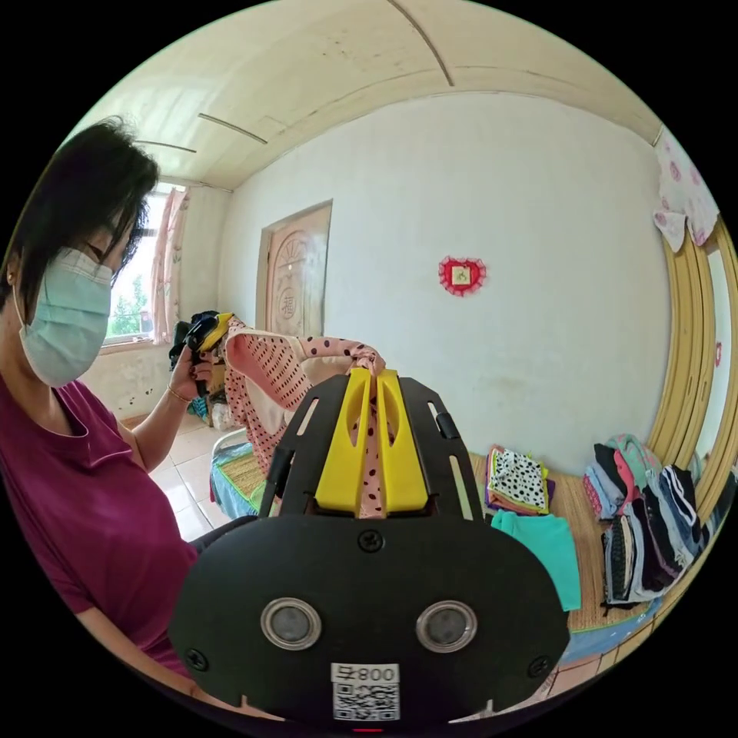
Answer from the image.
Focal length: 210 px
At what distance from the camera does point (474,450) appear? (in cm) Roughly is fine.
124 cm
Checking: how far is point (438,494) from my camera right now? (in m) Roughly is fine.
0.06 m
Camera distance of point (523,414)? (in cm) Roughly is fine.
105 cm
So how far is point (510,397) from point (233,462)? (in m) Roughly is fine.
1.61 m
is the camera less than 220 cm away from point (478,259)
Yep
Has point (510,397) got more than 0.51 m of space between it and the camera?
Yep
